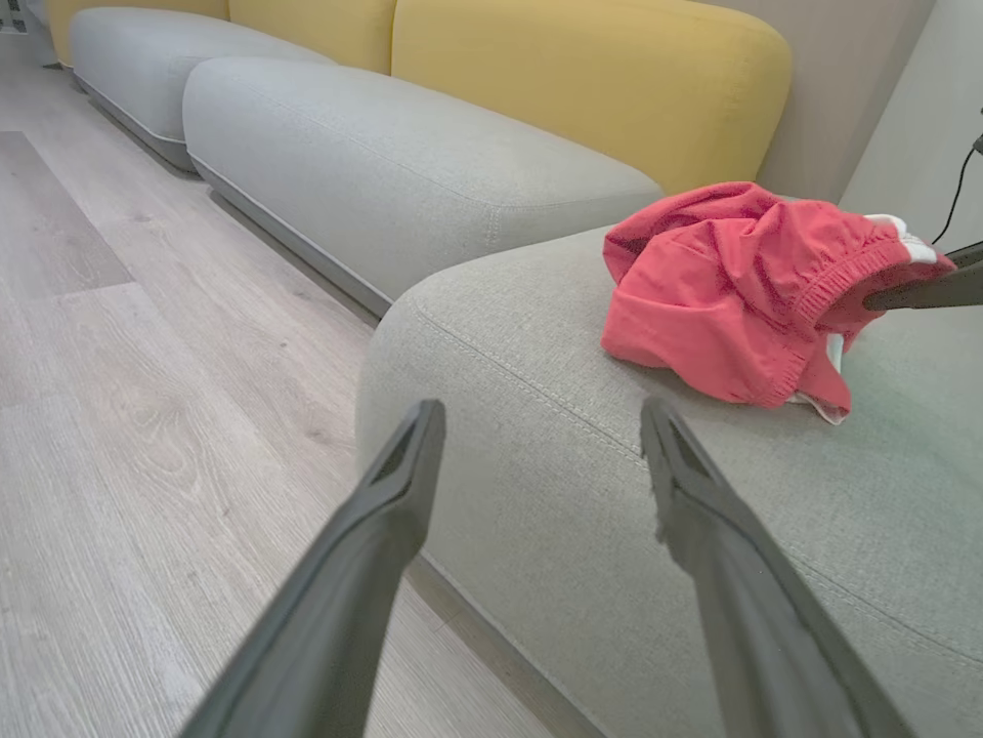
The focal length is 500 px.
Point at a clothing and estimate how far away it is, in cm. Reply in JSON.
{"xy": [733, 286], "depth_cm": 30.8}
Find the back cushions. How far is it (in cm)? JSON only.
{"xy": [591, 82], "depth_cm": 114.9}
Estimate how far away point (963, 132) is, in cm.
115.4
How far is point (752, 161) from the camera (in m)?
1.16
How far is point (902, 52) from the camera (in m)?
1.11
